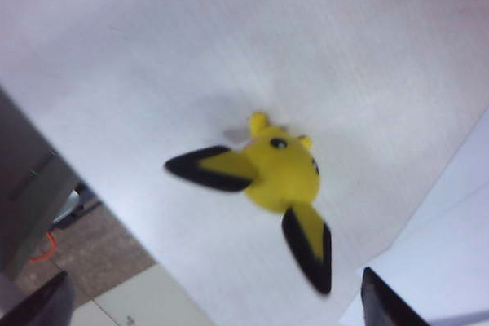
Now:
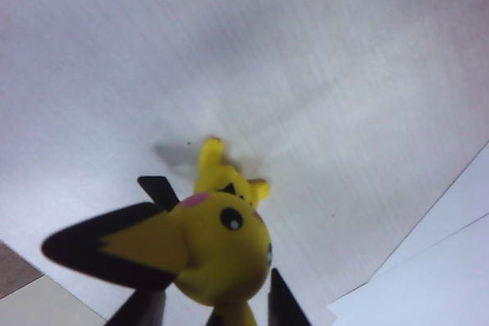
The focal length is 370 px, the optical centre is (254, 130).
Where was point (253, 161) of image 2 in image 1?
[295, 134]
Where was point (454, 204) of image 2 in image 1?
[458, 175]
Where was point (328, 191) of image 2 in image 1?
[354, 160]
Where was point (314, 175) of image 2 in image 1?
[342, 146]
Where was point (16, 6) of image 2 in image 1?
[140, 17]
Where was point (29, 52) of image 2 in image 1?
[144, 49]
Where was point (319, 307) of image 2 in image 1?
[349, 272]
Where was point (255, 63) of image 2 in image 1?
[298, 56]
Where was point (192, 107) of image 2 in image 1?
[252, 90]
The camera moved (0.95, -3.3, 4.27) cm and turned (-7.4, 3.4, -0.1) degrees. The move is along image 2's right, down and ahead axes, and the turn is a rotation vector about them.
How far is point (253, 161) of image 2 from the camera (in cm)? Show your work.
Same point in image 1: (295, 134)
Lens distortion: small
Without the rotation = (295, 134) rotated by (7.4, -3.4, 0.1) degrees = (273, 86)
Disparity in y = 86 − 161 = -75 px
Pixels from centre = 86 − 130 = -44 px
Depth = (focal length × move down − pixels from centre × move ahead) ÷ disparity = (370 × (-3.3) − (-44) × 4.27) ÷ (-75) = (-1221 − (-187.88)) ÷ (-75) = -1033.12 ÷ (-75) = 13.8 cm
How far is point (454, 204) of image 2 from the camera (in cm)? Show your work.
Same point in image 1: (458, 175)
Lens distortion: small
Without the rotation = (458, 175) rotated by (7.4, -3.4, 0.1) degrees = (429, 127)
Disparity in y = 127 − 204 = -77 px
Pixels from centre = 127 − 130 = -3 px
Depth = (focal length × move down − pixels from centre × move ahead) ÷ disparity = (370 × (-3.3) − (-3) × 4.27) ÷ (-77) = (-1221 − (-12.81)) ÷ (-77) = -1208.19 ÷ (-77) = 15.7 cm
